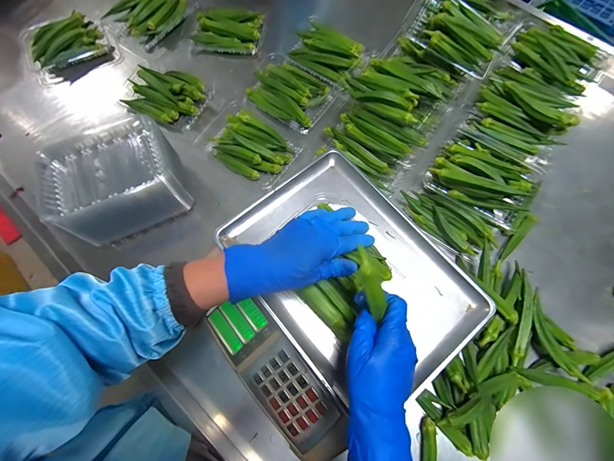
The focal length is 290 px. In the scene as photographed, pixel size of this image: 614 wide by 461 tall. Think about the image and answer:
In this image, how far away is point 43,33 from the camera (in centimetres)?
69.1

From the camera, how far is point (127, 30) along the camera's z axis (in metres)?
0.73

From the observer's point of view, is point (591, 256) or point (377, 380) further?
point (591, 256)

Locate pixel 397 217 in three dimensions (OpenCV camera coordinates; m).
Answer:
(0.143, -0.020, 0.459)

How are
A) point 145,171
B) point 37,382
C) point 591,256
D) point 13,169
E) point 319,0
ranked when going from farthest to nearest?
1. point 319,0
2. point 13,169
3. point 591,256
4. point 145,171
5. point 37,382

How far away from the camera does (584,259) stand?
534 millimetres

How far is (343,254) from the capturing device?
1.184 feet

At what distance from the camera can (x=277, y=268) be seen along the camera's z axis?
0.33 m

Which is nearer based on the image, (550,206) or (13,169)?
(550,206)

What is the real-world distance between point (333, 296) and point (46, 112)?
0.80m

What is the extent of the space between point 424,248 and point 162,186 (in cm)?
42.3

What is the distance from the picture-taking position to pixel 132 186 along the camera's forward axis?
1.524ft

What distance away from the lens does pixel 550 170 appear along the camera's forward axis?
23.19 inches

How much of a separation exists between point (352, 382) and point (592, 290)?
52.0 cm

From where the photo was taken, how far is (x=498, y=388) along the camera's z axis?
16.80 inches

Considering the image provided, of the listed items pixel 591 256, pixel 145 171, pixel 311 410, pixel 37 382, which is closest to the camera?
pixel 37 382

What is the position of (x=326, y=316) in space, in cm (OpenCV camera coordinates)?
(2.5, 11.0, 37.0)

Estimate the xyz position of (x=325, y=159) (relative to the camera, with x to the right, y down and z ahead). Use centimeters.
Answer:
(3.0, -11.6, 47.6)

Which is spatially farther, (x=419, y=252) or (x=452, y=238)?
(x=452, y=238)

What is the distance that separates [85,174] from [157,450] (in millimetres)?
429

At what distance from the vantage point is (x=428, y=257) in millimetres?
436

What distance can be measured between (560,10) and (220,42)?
192.9 centimetres

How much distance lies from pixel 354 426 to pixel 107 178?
0.51 metres
